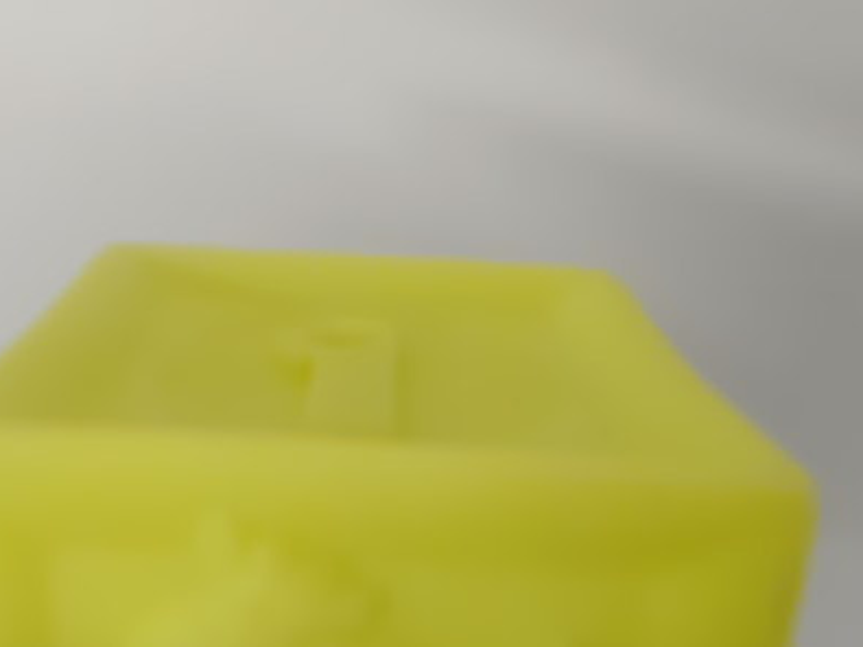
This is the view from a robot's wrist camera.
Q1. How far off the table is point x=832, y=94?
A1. 0.0 centimeters

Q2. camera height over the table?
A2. 27.2 centimeters

